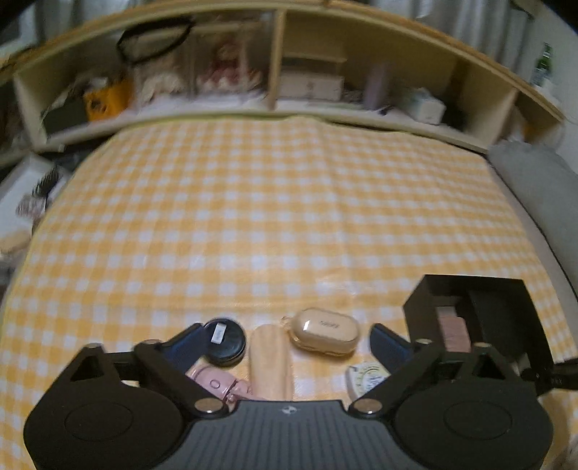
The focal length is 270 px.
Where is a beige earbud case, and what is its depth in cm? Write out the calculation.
Position in the image: (325, 331)
Endpoints: (286, 324), (359, 339)
Size in the image = sqrt((359 - 286)**2 + (339 - 324)**2) = 75 px
Actual size ~ 7.5 cm
Distance = focal length * actual size / size in the image = 270 * 7.5 / 75 = 27.0 cm
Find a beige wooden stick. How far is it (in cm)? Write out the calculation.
Position in the image: (269, 362)
Endpoints: (248, 364), (292, 361)
Size in the image = sqrt((292 - 248)**2 + (364 - 361)**2) = 44 px
Actual size ~ 4.2 cm
Distance = focal length * actual size / size in the image = 270 * 4.2 / 44 = 25.8 cm
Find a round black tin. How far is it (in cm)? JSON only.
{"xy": [226, 342], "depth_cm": 25.3}
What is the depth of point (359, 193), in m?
0.435
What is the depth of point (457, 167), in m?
0.541
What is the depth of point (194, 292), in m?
0.296
